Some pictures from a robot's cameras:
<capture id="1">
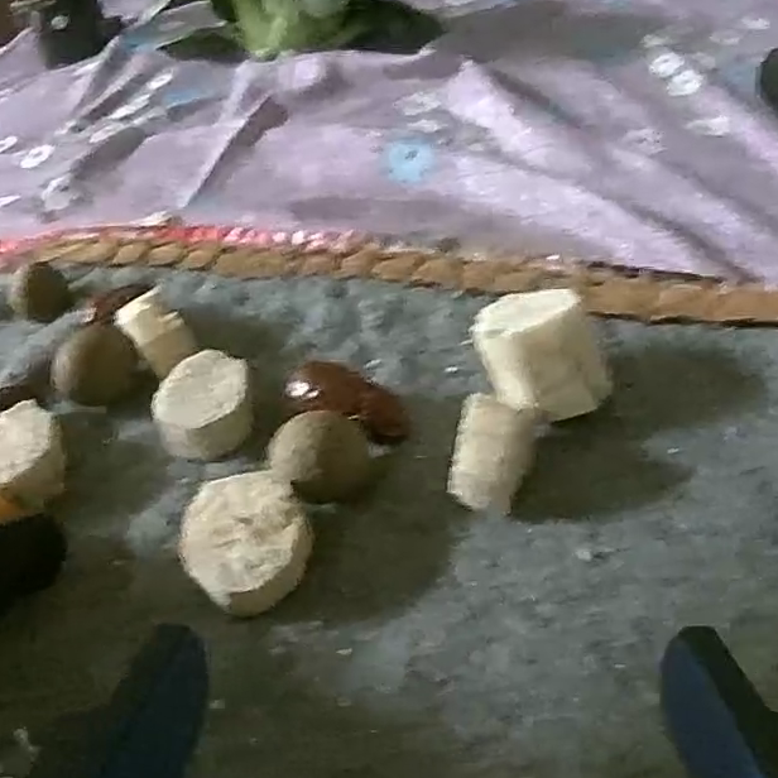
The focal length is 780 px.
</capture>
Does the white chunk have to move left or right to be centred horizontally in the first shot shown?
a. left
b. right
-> b.
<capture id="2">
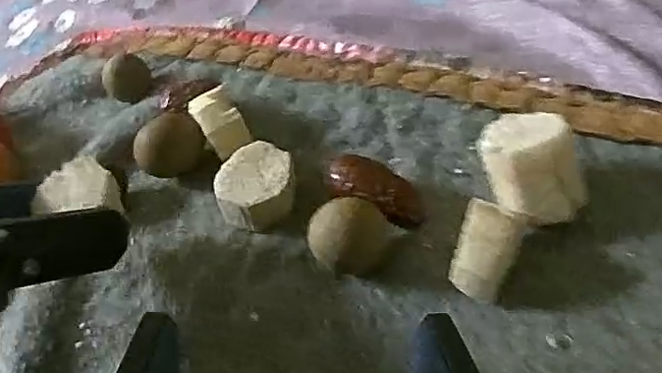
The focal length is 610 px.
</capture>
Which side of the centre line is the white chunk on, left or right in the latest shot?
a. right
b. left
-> a.
